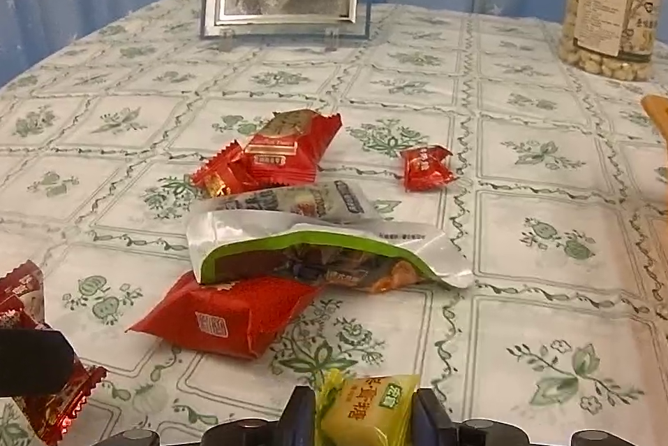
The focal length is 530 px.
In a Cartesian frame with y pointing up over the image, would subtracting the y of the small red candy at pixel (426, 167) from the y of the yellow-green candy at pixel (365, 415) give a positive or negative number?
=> negative
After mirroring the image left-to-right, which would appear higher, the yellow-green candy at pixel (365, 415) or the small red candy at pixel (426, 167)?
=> the small red candy
